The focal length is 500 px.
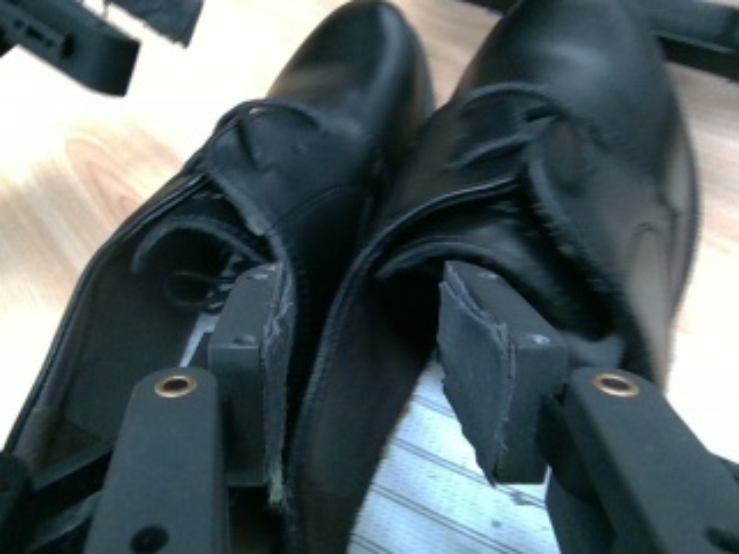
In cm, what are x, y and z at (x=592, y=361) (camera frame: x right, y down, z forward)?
(3.9, 1.5, 9.3)

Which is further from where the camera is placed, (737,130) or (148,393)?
(737,130)

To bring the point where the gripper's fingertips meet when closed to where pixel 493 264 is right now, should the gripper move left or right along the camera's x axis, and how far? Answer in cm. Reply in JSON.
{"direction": "right", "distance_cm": 2.4}

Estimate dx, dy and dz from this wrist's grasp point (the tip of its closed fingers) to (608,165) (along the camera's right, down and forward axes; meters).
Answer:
(0.054, -0.031, 0.002)

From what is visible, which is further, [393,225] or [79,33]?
[79,33]

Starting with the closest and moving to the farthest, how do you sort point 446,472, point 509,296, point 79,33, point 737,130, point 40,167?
point 509,296
point 79,33
point 446,472
point 737,130
point 40,167

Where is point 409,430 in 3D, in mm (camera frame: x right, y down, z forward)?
(15, 59, 194)

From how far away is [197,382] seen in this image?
6.7 cm

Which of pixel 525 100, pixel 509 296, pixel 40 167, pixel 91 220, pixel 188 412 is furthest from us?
pixel 40 167

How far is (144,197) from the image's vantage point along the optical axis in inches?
11.39

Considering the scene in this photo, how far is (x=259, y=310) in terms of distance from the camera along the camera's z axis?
80mm

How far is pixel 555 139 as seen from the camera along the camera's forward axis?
0.104 metres

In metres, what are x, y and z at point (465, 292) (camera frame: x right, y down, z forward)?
(0.016, 0.003, 0.088)

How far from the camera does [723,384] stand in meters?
0.181

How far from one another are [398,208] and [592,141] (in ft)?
0.156

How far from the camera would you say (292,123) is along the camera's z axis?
0.154m

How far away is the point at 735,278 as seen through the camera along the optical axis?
7.77 inches

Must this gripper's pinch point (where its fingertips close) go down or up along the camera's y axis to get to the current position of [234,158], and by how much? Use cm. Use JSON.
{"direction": "up", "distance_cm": 3.6}

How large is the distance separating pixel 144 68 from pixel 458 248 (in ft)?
1.146

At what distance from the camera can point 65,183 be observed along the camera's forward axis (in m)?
0.313

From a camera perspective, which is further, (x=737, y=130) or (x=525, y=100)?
(x=737, y=130)

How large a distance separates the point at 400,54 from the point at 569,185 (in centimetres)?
15.3

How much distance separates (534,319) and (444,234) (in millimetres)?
27

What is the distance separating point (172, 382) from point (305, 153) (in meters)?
0.094

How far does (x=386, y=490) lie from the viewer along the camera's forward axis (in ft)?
0.609

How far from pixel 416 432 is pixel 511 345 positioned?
130 mm

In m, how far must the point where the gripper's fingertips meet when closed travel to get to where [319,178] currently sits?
0.048
